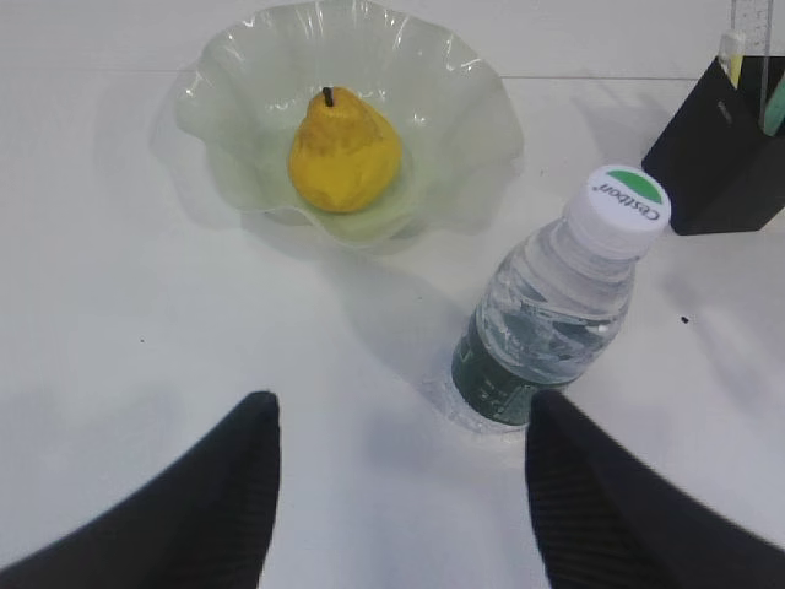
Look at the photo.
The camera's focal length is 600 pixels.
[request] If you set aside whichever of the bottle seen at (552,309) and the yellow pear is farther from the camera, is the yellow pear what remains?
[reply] No.
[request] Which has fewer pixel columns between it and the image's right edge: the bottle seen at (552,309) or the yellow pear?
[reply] The bottle.
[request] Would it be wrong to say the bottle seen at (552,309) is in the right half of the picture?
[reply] No.
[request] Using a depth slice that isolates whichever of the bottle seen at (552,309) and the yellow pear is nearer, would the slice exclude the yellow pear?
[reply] Yes.
